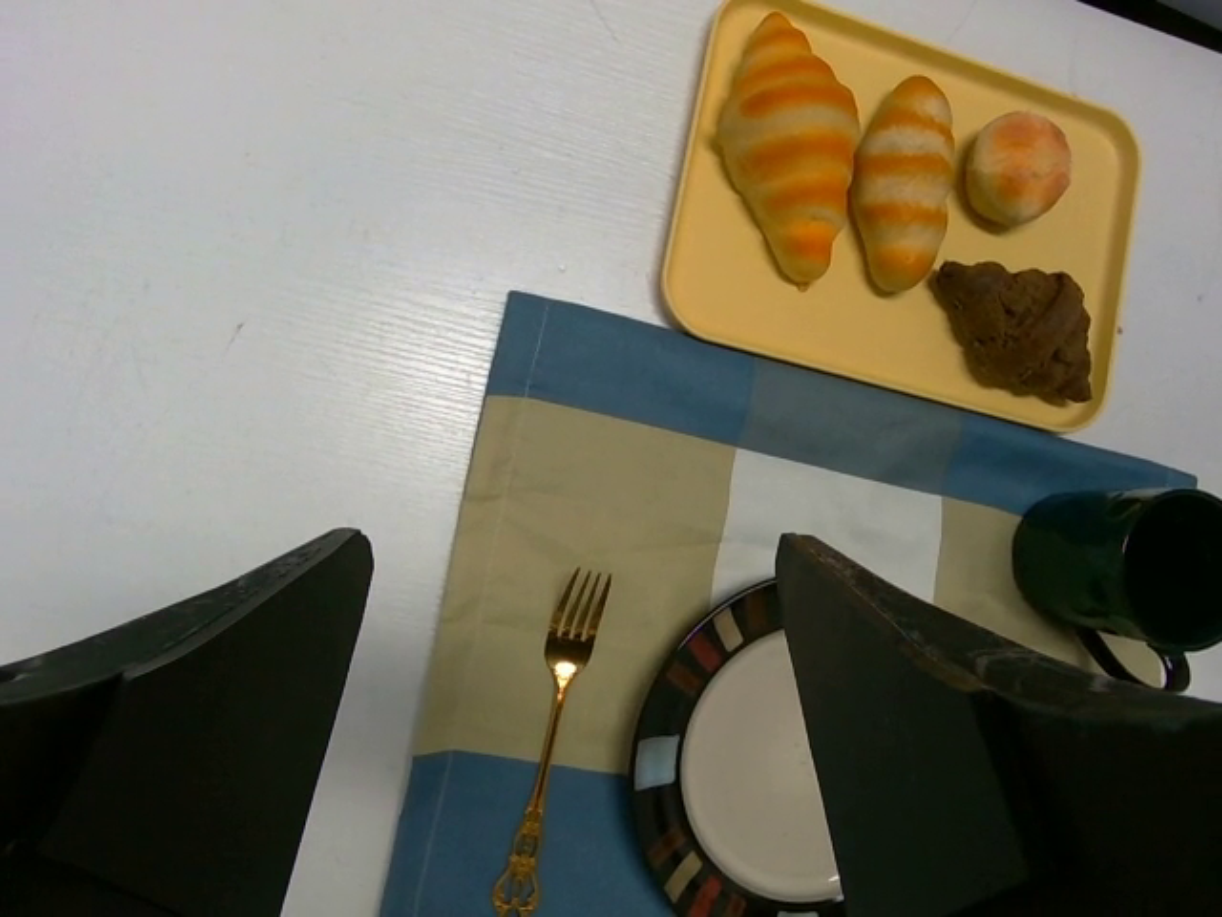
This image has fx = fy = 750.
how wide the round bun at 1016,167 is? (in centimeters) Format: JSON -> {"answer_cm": 6.2}
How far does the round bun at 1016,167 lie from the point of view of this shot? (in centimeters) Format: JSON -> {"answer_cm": 45.0}
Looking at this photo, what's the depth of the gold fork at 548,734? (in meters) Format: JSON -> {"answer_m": 0.414}
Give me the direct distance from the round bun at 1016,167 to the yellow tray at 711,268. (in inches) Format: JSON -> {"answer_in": 7.8}
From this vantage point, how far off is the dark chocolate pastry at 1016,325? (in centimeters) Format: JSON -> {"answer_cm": 44.4}
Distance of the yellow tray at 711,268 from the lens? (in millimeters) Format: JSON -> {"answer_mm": 445}
